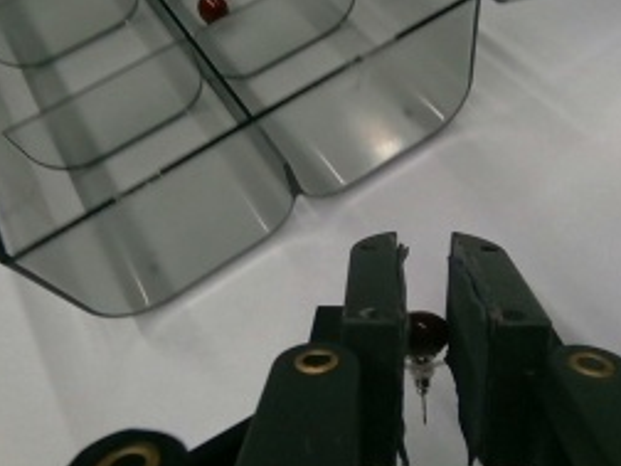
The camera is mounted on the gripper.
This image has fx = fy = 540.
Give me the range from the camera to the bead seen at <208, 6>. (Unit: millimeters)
198

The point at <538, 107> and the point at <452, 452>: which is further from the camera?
point at <538, 107>

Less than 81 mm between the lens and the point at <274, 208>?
No.

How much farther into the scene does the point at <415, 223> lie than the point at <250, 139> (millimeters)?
28

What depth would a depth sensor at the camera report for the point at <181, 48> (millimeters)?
167

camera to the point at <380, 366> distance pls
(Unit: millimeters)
72

